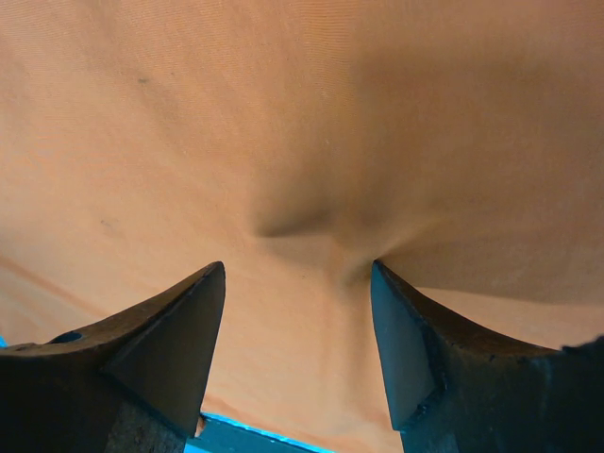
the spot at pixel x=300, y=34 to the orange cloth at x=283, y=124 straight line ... 0.029 m
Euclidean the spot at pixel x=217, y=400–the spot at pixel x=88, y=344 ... 0.310 m
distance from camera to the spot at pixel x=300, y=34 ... 0.099 m
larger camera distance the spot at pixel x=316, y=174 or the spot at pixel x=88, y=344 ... The spot at pixel x=316, y=174
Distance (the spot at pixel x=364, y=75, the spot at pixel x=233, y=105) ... 0.045 m
